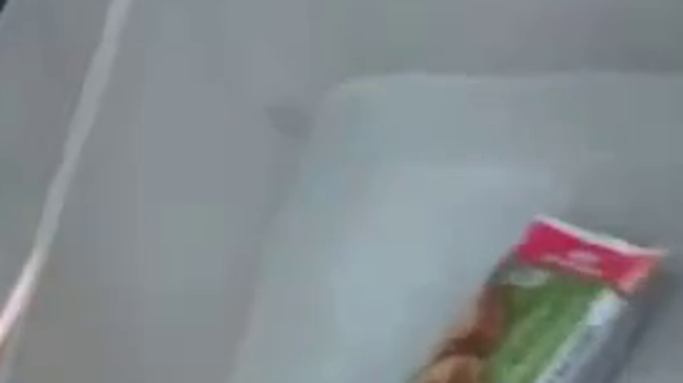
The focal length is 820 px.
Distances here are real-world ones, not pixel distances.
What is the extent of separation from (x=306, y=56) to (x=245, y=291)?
0.07m

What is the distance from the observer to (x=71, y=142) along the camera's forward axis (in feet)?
0.57

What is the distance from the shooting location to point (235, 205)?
21.8cm

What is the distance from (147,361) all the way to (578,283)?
102mm

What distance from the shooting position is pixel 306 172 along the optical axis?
0.24 meters

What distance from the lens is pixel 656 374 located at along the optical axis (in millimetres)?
186

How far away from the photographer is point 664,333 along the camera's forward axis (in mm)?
190

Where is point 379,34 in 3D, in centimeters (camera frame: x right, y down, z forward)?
(0.9, -4.0, 22.2)

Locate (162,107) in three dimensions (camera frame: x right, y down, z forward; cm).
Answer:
(-4.2, -2.0, 19.1)

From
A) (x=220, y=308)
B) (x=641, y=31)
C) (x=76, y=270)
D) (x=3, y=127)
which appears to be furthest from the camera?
(x=3, y=127)

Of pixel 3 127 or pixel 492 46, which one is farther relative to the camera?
pixel 3 127

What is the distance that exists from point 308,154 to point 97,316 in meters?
0.09

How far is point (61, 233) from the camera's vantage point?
171 mm

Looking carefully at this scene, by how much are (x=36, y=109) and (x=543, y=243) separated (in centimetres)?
152.1

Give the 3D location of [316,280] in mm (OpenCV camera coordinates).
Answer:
(-8, 25, 227)

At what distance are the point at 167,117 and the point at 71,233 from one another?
0.04 metres

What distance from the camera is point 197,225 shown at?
20.6 cm

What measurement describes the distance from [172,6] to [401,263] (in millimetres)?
88

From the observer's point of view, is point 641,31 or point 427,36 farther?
point 427,36

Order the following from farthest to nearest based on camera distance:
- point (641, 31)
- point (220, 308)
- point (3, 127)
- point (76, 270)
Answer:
point (3, 127), point (220, 308), point (641, 31), point (76, 270)

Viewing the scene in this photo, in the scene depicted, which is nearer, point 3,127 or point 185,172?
point 185,172

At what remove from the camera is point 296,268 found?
0.23 m

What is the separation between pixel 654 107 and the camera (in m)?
0.21
